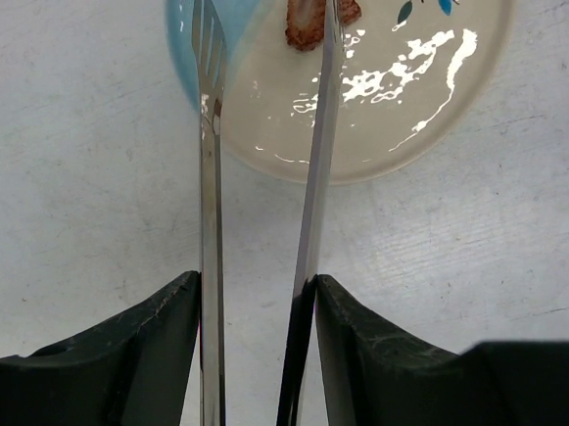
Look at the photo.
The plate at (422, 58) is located one hundred eighty-two millimetres from the end effector's fingertips.
